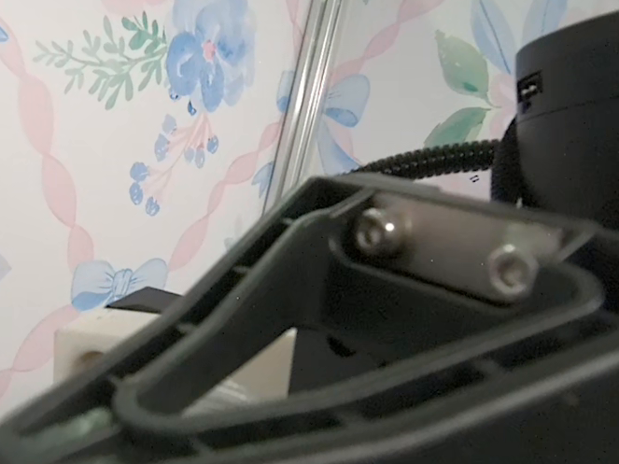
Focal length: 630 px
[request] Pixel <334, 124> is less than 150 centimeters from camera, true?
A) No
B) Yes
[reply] B)
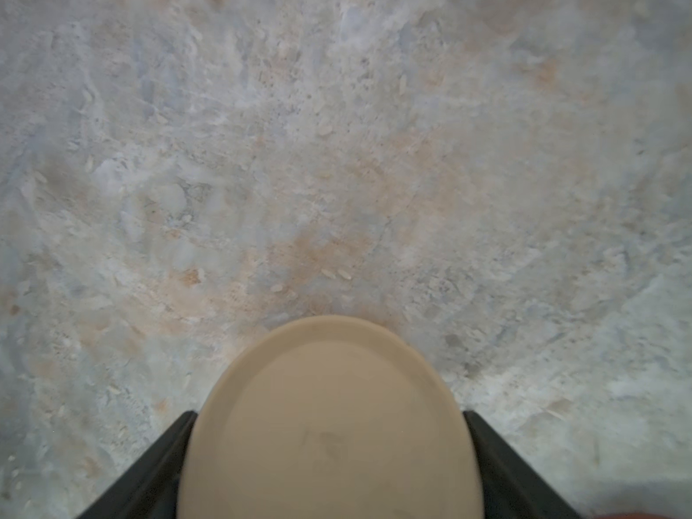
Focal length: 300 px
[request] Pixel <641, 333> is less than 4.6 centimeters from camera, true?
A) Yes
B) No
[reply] B)
